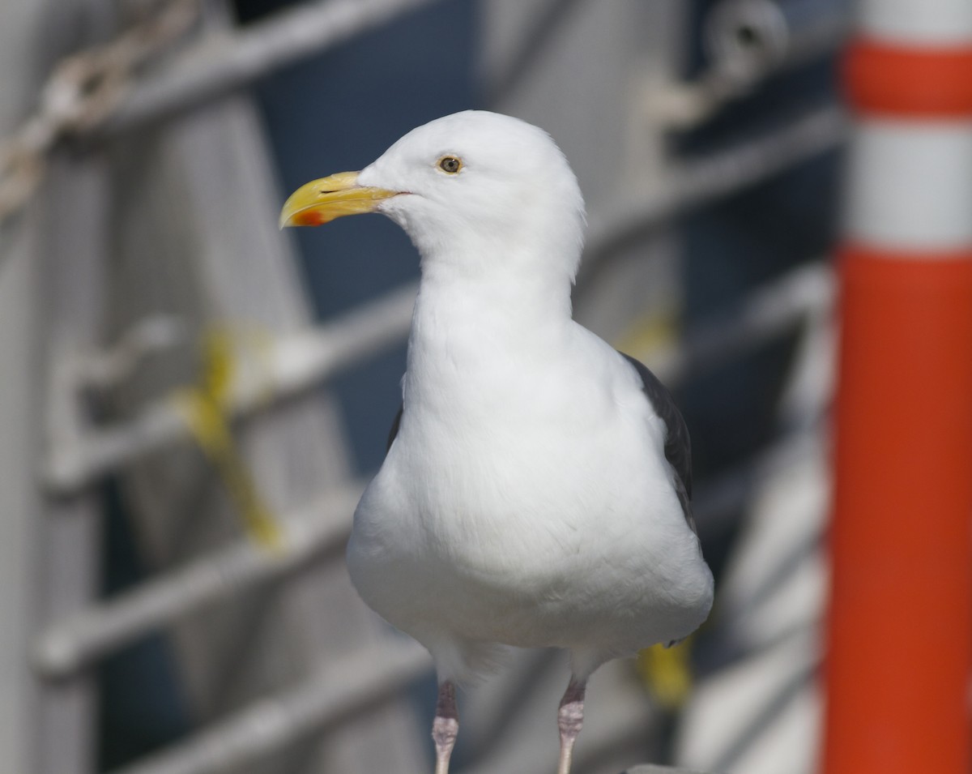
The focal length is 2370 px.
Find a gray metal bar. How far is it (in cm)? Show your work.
Pixel: (385, 330)
Endpoints: (53, 452), (829, 288)
Size in the image = √((829 - 53)² + (452 - 288)²) = 793 px
True size ≈ 62.0 cm
Depth = focal length × true size / size in the image = 2370 × 62.0 / 793 = 185.3 cm
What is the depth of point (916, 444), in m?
1.638
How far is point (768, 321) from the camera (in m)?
2.176
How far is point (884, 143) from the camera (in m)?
1.585
